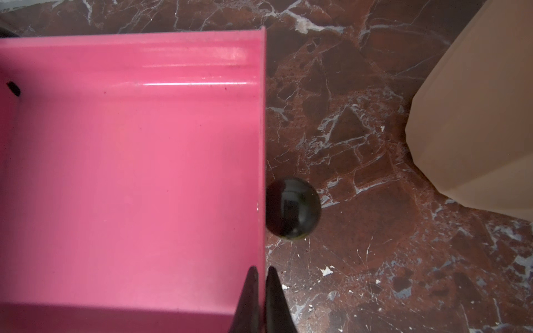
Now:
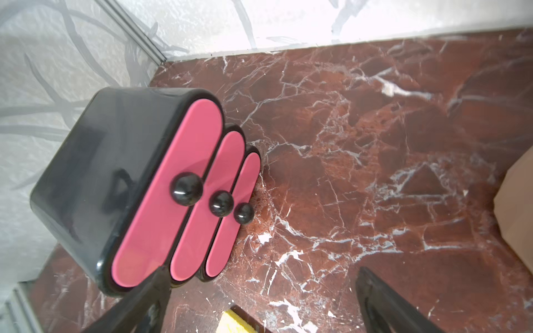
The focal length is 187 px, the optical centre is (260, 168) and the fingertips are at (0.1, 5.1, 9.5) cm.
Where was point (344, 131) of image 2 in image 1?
[264, 84]
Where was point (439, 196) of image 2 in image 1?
[362, 137]
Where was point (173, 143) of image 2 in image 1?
out of view
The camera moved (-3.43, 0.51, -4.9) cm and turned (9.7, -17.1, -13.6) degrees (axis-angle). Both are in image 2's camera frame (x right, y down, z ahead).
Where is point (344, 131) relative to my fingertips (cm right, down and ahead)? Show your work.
In image 1: (264, 84)
Lens distortion: small
Corrected for the turn = (264, 84) rotated by (-9.7, 17.1, 13.6) degrees = (336, 125)
Shift in x = 336 - 344 = -8 px, too small to triangulate
Estimated depth ≈ 29.9 cm
Right of the camera ≈ 13.5 cm
Down from the camera ≈ -5.4 cm
Offset = (right, down, depth) - fingertips = (13.5, -5.4, 29.9) - (0.1, 5.1, 9.5) = (13.4, -10.5, 20.4) cm
Between the fingers? no
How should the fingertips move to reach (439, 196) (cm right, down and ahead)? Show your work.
In image 1: (362, 137)
Lens distortion: small
Corrected for the turn = (362, 137) rotated by (-9.7, 17.1, 13.6) degrees = (453, 204)
Shift in x = 453 - 439 = 14 px
Pixels from centre = 453 - 260 = 193 px
Depth = (focal length · move right - pixels from centre · move ahead) / shift = (187 · (-3.43) - 193 · (-4.9)) / 14 = (-641.41 - (-945.7)) / 14 = 304.29 / 14 = 21.7 cm
Right of the camera ≈ 20.9 cm
Down from the camera ≈ 3.0 cm
Offset = (right, down, depth) - fingertips = (20.9, 3.0, 21.7) - (0.1, 5.1, 9.5) = (20.8, -2.1, 12.2) cm
Between the fingers? no
